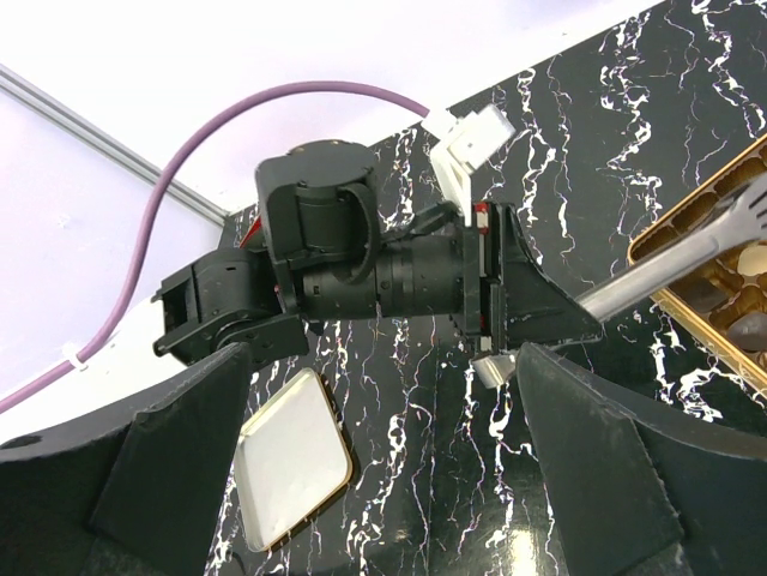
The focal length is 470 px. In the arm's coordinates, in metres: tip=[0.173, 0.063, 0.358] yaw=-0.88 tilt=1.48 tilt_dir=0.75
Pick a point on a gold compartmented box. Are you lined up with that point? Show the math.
Gold compartmented box: pixel (717, 299)
Where the gripper would land if lowered straight down: (638, 505)
Gap right in the picture: about 0.109 m
Gap up in the picture: about 0.142 m
Picture right, in the arm's axes = (cos(yaw), sin(yaw)) = (cos(-0.88), sin(-0.88)) = (0.637, -0.771)
Picture up, in the arm's axes = (-sin(yaw), cos(yaw)) = (0.771, 0.637)
Move = gap right * picture right + gap up * picture up = 0.109 * (0.637, -0.771) + 0.142 * (0.771, 0.637) = (0.179, 0.006) m
New position = tip + move = (0.173, 0.063) + (0.179, 0.006) = (0.352, 0.069) m
Length of the move = sqrt(0.179^2 + 0.006^2) = 0.179 m
Lined up (within 0.02 m)? 0.179 >= 0.02, so no
